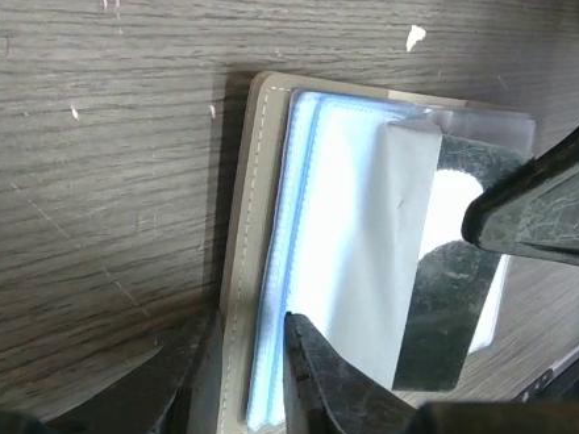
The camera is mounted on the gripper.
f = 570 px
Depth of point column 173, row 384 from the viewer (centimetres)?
8.9
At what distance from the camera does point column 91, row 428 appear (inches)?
2.8
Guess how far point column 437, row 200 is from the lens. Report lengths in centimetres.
17.7
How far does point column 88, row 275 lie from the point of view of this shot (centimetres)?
12.1
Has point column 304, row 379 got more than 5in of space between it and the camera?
No
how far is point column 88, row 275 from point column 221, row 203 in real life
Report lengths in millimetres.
39
